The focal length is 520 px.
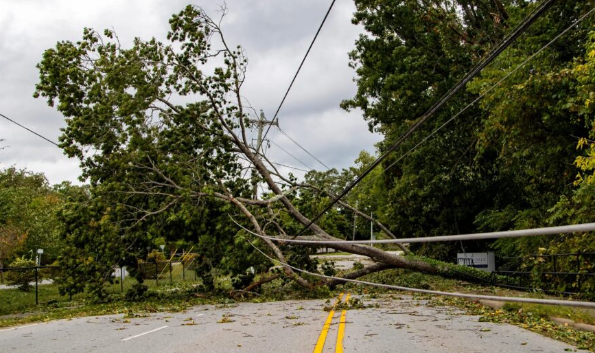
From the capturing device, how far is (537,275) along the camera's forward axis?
52.2 feet

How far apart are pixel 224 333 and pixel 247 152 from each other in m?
11.2

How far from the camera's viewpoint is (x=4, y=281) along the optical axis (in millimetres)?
30625

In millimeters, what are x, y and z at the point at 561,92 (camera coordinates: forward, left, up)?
(15353, -7740, 2466)

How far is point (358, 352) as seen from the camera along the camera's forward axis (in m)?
7.36

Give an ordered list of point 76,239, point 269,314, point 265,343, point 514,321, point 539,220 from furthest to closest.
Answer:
point 539,220
point 76,239
point 269,314
point 514,321
point 265,343

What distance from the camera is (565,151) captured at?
57.6 feet

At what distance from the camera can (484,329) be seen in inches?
384

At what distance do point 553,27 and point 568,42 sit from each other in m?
0.74

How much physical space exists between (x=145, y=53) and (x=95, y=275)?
7977 mm

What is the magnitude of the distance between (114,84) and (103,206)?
4.21 meters

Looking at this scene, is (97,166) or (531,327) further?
(97,166)

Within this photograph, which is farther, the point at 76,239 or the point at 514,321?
the point at 76,239

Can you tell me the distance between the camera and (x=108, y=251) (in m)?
17.5

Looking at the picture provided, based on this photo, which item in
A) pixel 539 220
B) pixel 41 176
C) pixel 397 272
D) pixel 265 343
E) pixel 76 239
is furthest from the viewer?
pixel 41 176

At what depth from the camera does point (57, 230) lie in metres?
18.5

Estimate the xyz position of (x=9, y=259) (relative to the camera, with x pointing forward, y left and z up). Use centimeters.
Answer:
(3771, 2107, -611)

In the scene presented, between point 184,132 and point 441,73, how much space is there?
12.6 meters

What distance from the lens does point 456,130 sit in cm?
2551

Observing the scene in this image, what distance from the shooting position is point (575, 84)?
49.2ft

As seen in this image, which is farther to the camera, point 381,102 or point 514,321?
point 381,102

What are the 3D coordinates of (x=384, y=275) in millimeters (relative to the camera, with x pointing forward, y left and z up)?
(25075, -4221, -4775)

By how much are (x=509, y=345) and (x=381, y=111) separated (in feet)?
64.3
